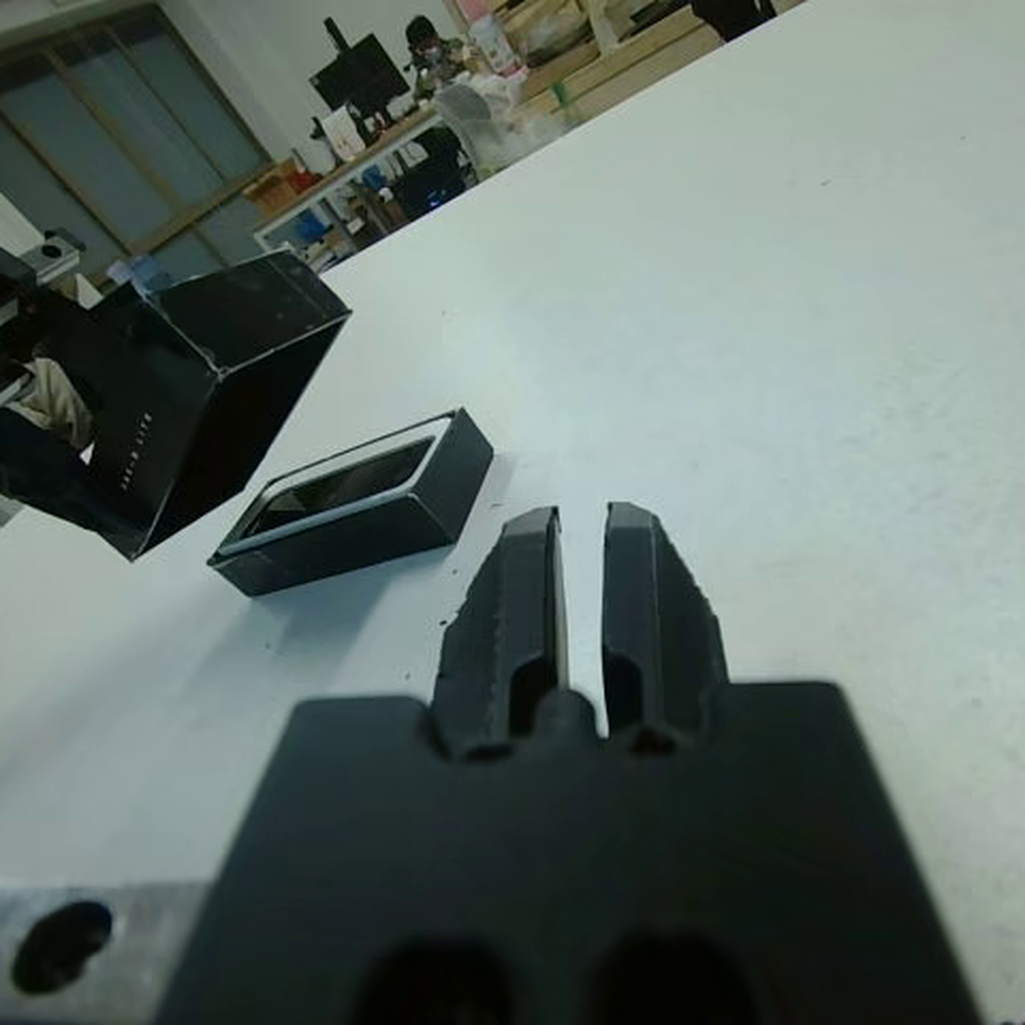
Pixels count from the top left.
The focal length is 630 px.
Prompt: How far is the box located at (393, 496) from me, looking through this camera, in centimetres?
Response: 19.4 centimetres

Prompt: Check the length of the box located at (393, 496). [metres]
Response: 0.113 metres

